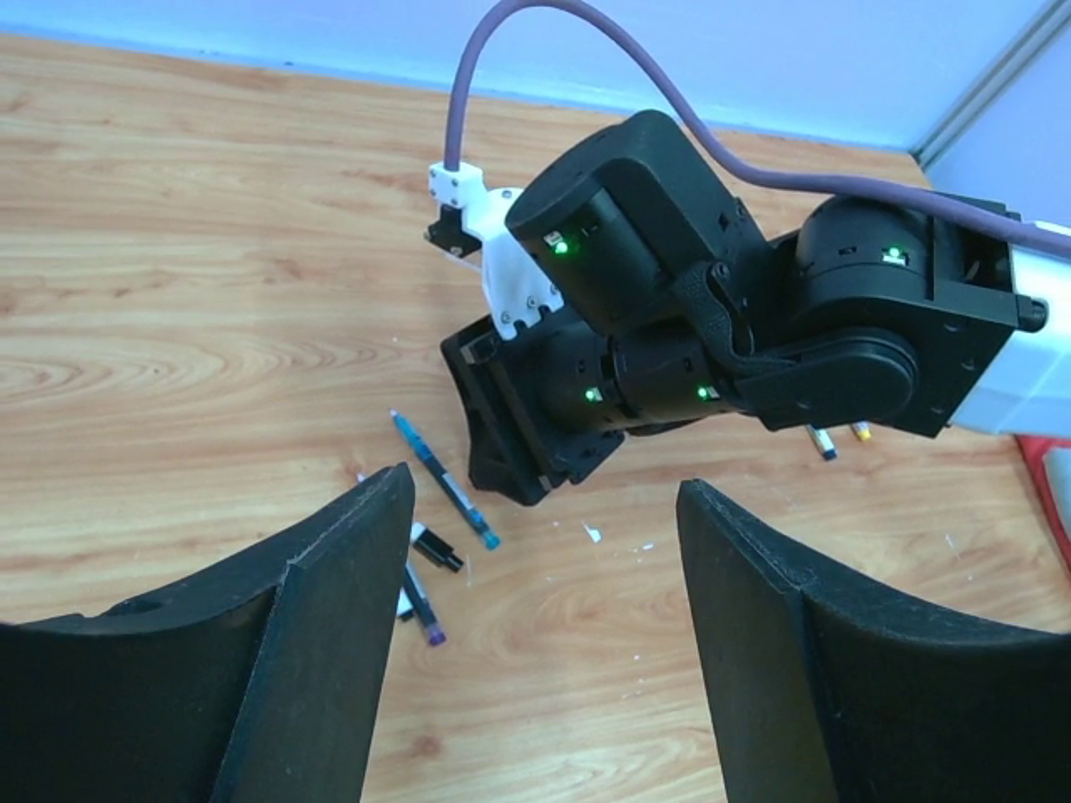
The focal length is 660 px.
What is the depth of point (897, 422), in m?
0.228
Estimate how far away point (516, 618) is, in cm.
41.7
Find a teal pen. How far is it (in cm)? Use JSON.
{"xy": [447, 484], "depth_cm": 44.0}
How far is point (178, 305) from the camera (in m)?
0.456
